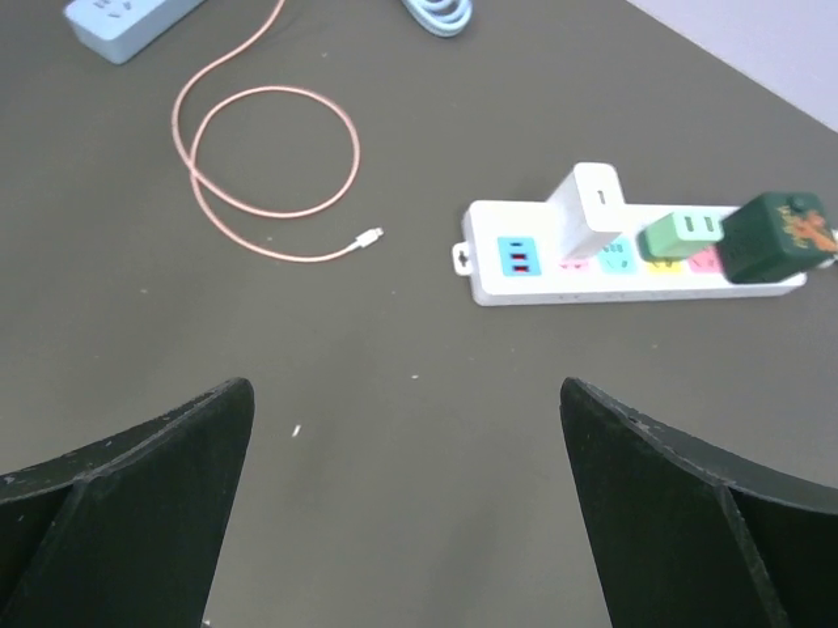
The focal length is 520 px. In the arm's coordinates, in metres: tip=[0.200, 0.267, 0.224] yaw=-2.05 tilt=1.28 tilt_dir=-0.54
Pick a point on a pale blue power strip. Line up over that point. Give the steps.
Pale blue power strip: pixel (114, 26)
Going straight down, the gripper lands at: (343, 471)
Offset right in the picture ≈ -0.196 m
Offset up in the picture ≈ 0.314 m
Picture right, in the arm's axes = (cos(yaw), sin(yaw)) = (cos(-2.05), sin(-2.05)) = (-0.461, -0.887)
Picture up, in the arm's axes = (-sin(yaw), cos(yaw)) = (0.887, -0.461)
Move = offset right × picture right + offset up × picture up = -0.196 × (-0.461, -0.887) + 0.314 × (0.887, -0.461) = (0.369, 0.029) m
Goal = tip + move = (0.200, 0.267) + (0.369, 0.029) = (0.569, 0.296) m
Distance to move = √(0.369² + 0.029²) = 0.370 m
Lined up to begin with (within 0.02 m)? 0.370 ≥ 0.02, so no
